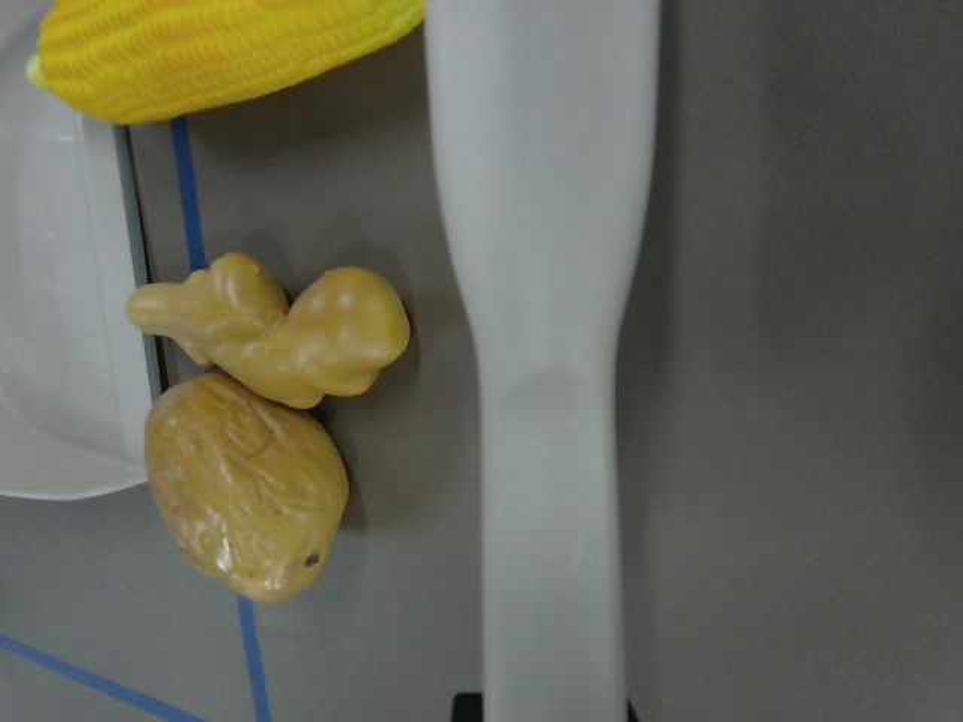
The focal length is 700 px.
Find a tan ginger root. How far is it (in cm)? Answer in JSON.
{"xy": [309, 349], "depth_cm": 23.3}
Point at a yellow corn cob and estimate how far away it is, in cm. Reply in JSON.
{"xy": [128, 60], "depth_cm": 22.6}
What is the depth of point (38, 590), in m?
0.423
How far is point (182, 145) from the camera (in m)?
0.286
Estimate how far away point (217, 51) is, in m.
0.210
